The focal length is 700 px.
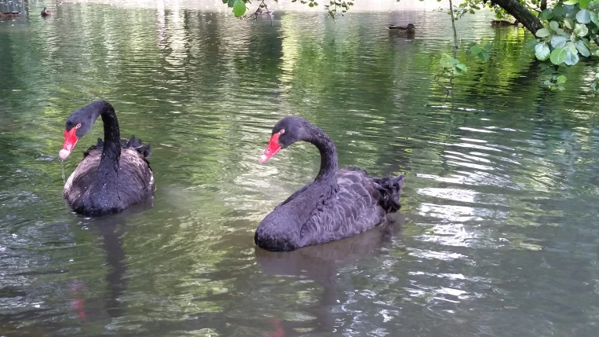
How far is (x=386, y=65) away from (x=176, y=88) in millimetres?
6258

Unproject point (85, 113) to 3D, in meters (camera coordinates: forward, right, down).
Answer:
(6.91, -2.09, -0.54)

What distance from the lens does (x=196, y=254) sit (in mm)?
6139

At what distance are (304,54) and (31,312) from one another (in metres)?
16.4

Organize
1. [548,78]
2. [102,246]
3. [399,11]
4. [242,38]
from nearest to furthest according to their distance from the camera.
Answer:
[102,246] < [548,78] < [242,38] < [399,11]

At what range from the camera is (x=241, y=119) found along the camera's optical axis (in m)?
11.5

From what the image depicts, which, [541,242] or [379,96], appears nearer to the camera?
[541,242]

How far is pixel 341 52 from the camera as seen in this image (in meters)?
21.2

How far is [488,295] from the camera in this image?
17.7ft

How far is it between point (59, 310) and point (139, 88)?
385 inches

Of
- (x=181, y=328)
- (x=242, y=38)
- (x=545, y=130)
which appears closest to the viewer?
(x=181, y=328)

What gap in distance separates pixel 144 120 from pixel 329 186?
18.3ft

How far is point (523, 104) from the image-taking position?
13.2 metres

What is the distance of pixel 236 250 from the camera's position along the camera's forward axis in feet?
20.5

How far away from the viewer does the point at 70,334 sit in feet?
15.6

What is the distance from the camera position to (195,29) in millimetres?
28781

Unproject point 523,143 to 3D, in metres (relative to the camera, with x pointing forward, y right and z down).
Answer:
(10.02, 3.20, -0.36)

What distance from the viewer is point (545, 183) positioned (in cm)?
816

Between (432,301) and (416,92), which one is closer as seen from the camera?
(432,301)

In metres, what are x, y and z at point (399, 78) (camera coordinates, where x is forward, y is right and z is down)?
(16.23, 2.32, -2.09)

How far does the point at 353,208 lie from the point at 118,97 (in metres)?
7.93

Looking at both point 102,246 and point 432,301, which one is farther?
point 102,246

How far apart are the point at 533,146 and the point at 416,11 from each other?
110ft
